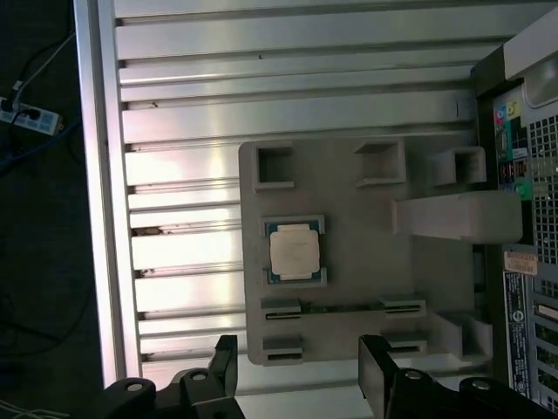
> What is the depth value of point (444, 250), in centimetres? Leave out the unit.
32.5
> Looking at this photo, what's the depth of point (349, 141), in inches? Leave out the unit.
12.6
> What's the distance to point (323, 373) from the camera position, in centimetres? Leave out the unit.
33.0
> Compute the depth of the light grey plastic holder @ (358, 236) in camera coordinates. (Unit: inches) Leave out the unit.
12.7
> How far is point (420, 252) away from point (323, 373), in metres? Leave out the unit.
0.148
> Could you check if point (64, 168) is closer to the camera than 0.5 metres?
nope
